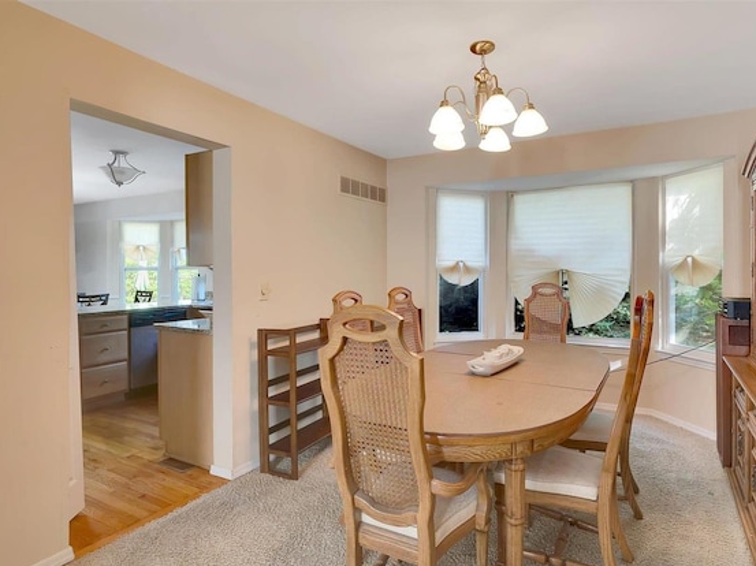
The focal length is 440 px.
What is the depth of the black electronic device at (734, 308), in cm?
268.3
